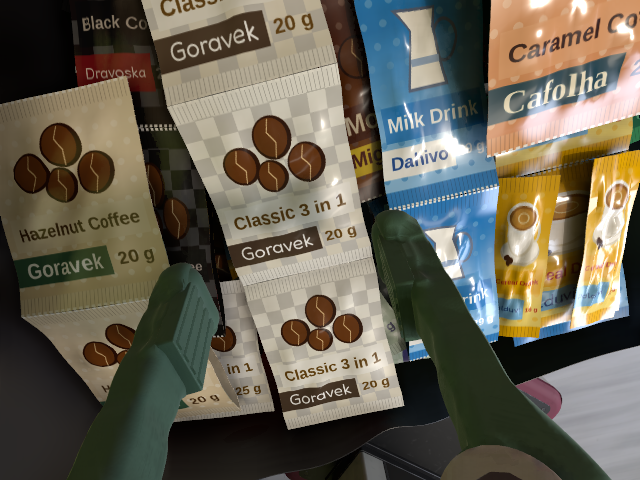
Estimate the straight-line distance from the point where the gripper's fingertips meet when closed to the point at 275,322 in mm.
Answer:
81

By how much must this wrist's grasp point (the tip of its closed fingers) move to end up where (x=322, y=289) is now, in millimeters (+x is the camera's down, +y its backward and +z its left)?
(16, -68, -12)

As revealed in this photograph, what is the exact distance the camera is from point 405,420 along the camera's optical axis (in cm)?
22.3

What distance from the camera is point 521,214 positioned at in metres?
0.19

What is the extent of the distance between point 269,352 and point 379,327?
6.7 centimetres

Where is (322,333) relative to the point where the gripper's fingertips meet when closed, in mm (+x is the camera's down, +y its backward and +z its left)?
(42, -72, -12)

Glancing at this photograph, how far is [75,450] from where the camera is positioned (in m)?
0.20

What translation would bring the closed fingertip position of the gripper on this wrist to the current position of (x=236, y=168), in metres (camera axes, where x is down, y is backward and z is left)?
(-0.046, -0.034, 0.029)

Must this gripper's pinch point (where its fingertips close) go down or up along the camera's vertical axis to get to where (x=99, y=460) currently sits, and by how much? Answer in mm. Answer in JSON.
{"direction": "down", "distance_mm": 32}

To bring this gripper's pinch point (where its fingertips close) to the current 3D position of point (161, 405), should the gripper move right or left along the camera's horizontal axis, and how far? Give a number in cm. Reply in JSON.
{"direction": "left", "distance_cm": 3.0}

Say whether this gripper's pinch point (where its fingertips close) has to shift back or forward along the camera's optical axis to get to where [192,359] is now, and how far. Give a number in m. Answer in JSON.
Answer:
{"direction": "back", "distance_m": 0.028}

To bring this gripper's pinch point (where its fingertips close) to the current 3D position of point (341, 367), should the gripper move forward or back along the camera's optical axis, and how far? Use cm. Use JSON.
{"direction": "forward", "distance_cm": 8.1}

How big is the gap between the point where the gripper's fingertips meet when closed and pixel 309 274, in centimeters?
6.9

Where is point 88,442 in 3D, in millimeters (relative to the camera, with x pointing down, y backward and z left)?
(43, -76, 49)

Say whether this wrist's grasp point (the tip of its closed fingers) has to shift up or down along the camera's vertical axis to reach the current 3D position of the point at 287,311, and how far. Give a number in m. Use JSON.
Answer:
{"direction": "down", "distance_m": 0.028}

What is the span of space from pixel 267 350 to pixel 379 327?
0.221 feet

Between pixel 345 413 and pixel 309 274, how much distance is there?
0.10 metres

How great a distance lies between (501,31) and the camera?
13.6 cm

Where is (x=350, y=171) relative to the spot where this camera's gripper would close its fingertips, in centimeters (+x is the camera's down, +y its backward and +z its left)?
(-4.6, -4.0, -2.5)

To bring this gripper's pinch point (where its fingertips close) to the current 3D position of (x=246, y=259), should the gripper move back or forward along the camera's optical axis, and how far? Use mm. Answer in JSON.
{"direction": "forward", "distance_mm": 58}
